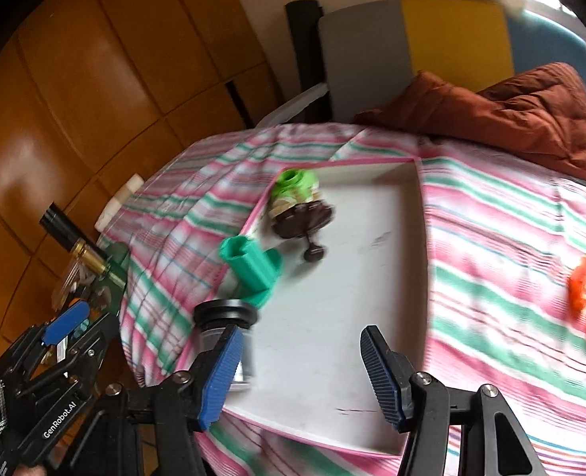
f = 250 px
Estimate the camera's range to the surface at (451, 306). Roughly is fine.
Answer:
16 centimeters
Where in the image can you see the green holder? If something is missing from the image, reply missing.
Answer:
(253, 267)
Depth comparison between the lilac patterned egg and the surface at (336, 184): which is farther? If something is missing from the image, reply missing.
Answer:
missing
